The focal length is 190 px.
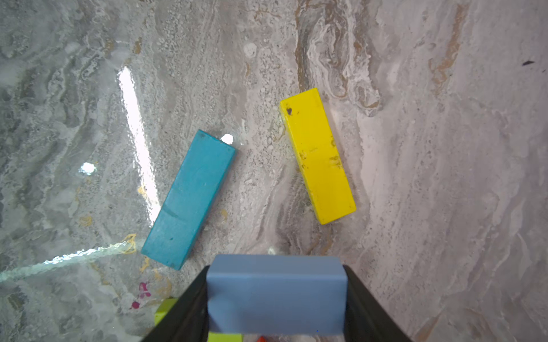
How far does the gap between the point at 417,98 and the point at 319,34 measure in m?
0.093

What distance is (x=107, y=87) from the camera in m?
0.141

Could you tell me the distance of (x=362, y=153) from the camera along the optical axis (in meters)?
0.155

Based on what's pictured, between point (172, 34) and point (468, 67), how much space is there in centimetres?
23.8

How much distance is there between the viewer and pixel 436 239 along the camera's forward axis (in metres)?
0.162

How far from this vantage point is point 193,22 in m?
0.144

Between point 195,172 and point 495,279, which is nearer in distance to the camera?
point 195,172

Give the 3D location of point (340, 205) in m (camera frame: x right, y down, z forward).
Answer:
(0.048, 0.026, 0.140)

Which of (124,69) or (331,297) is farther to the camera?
(124,69)

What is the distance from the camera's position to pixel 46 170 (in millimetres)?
140

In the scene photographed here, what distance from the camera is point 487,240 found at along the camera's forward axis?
165mm

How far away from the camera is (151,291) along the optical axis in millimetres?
149

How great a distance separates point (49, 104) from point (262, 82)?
0.508 feet

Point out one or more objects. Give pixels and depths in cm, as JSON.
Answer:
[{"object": "light blue block", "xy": [275, 293], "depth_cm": 8.3}]

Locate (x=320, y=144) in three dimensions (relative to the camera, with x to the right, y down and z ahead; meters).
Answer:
(0.033, -0.015, 0.138)

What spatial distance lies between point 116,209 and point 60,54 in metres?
0.111

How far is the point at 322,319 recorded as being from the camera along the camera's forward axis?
8.5 centimetres

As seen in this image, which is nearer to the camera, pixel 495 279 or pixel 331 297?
pixel 331 297
